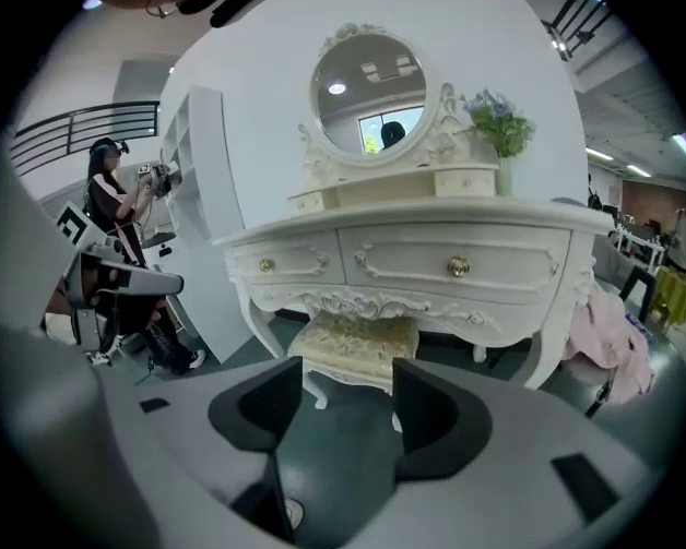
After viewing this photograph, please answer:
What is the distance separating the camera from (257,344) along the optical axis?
109.6cm

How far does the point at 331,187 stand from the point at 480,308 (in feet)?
1.818

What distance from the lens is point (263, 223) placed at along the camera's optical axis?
944 mm

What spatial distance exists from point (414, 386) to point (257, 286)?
48.4 cm

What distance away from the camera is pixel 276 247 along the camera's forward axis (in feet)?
1.221

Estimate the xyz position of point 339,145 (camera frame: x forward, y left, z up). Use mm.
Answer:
(575, 17, 526)

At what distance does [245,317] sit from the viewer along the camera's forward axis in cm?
61.5

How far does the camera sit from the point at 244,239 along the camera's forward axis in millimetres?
386

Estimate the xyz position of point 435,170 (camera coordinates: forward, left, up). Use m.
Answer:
(0.391, -0.263, 0.299)

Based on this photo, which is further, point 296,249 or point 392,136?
point 392,136

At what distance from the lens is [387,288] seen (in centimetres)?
30.3

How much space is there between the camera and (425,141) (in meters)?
0.437

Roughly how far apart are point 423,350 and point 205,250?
1.417 metres

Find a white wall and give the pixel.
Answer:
(212,58)

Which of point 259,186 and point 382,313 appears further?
point 259,186

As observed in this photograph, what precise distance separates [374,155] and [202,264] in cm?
110.0

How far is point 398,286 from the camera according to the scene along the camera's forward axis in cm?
28.9

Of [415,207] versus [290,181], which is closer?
[415,207]
